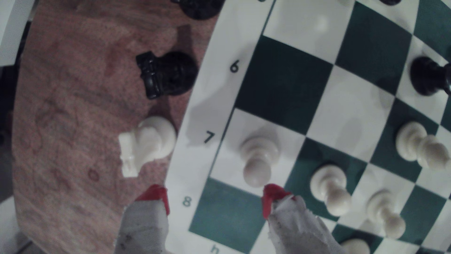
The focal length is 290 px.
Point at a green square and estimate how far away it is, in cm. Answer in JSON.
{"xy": [287, 75], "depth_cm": 13.1}
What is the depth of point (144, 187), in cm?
15.4
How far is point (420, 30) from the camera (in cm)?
11.6
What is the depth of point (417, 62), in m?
0.117
